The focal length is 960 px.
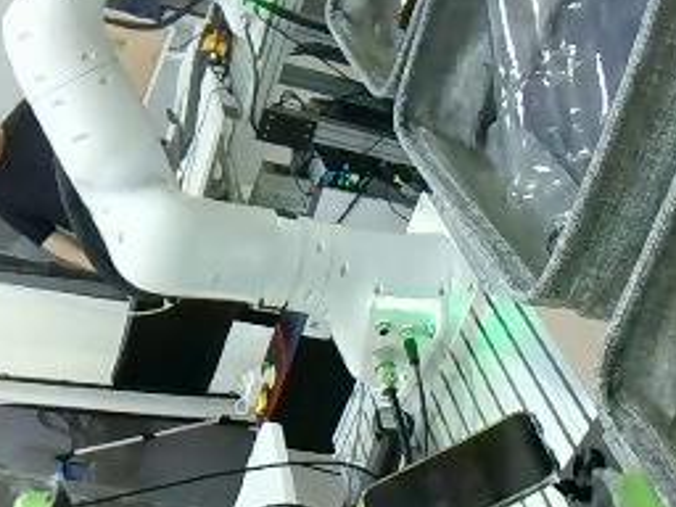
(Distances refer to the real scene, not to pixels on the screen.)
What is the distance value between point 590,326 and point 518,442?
0.647 ft

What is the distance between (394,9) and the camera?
990 mm

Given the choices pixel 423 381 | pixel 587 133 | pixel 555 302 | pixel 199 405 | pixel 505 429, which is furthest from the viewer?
pixel 199 405

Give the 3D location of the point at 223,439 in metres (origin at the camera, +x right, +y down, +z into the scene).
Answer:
(-0.494, 0.805, 4.063)

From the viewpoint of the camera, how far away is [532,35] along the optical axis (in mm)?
679

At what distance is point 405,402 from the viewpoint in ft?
3.63

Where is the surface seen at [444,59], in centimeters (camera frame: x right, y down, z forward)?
(8.2, -14.8, 71.9)

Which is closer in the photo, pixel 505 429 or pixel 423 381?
pixel 505 429

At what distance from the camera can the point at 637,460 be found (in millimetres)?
390

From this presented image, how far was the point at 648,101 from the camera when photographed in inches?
17.21

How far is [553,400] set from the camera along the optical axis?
0.85 meters

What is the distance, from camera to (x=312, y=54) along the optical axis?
8.190 ft

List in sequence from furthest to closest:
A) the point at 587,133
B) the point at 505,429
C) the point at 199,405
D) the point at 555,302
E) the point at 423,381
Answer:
the point at 199,405 > the point at 423,381 > the point at 505,429 > the point at 587,133 > the point at 555,302

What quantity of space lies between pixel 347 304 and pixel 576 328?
1.661 ft

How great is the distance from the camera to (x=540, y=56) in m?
0.68

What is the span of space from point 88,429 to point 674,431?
3851 millimetres

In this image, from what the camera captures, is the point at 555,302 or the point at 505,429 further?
the point at 505,429

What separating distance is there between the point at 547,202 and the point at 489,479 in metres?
0.25

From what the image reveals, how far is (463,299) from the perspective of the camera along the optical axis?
1.05m

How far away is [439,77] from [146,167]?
0.38 meters

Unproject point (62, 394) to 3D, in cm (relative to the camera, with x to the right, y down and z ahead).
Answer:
(-114.0, 58.6, 382.2)

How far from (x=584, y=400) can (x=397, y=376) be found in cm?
32.0

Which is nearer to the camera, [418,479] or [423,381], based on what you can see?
[418,479]
